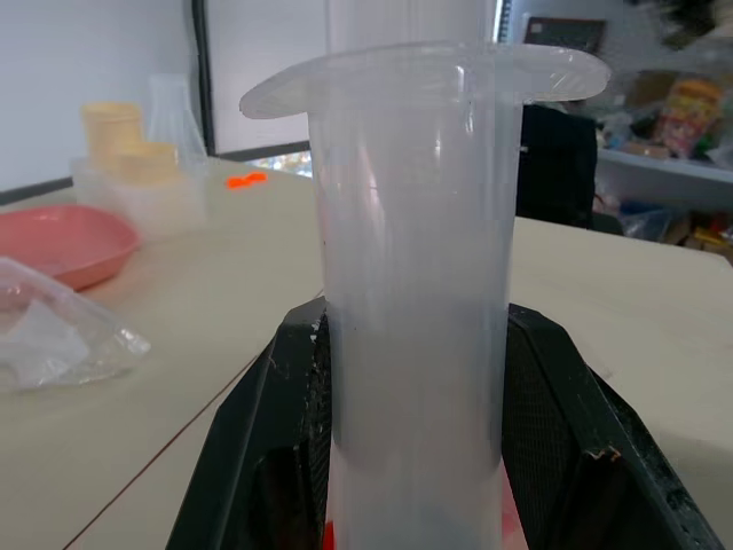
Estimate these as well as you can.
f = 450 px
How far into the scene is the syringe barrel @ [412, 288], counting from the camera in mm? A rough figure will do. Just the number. 75
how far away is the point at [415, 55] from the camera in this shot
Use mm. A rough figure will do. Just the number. 67
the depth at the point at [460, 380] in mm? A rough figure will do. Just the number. 77
